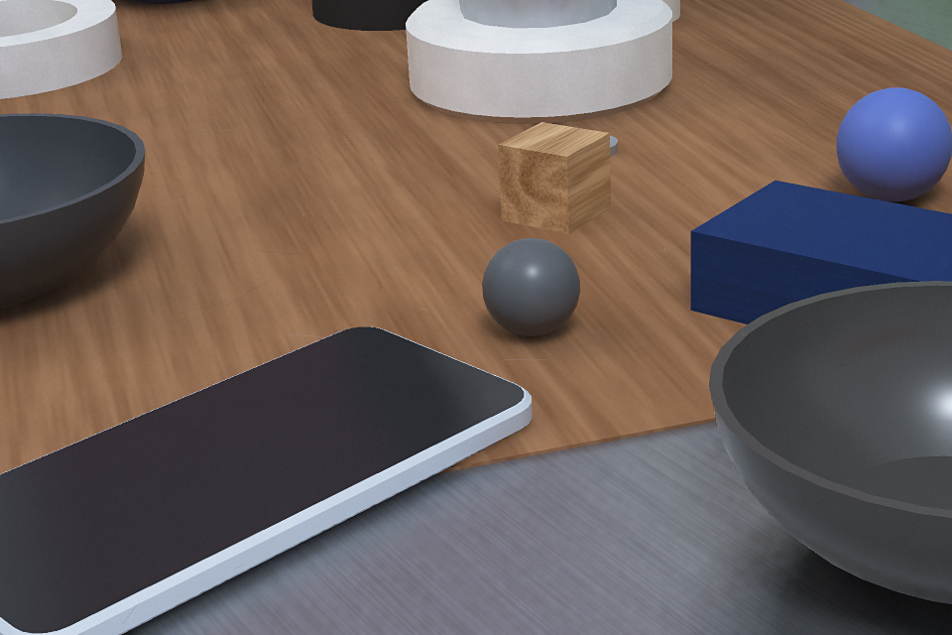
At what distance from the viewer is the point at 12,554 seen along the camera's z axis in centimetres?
39.8

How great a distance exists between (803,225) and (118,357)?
0.693 ft

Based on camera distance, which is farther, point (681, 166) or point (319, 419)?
point (681, 166)

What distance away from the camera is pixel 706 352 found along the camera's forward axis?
497mm

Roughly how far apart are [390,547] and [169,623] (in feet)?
0.19

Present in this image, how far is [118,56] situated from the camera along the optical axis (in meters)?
0.82

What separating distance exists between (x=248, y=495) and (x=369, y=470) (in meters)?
0.03

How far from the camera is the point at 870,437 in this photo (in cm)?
43.0

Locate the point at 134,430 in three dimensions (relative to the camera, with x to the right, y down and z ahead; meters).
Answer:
(-0.091, 0.030, 0.452)

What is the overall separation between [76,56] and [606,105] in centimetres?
25.7

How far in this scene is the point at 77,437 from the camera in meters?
0.47

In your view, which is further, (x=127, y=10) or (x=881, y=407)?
(x=127, y=10)

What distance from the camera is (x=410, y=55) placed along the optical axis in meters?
0.73

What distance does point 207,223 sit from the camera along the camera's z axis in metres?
0.61

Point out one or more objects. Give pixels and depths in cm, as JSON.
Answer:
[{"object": "cube", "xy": [554, 177], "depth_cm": 58.2}]

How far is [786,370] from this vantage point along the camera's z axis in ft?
1.40

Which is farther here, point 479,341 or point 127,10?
point 127,10

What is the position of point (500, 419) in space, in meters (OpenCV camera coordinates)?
(0.006, 0.027, 0.450)
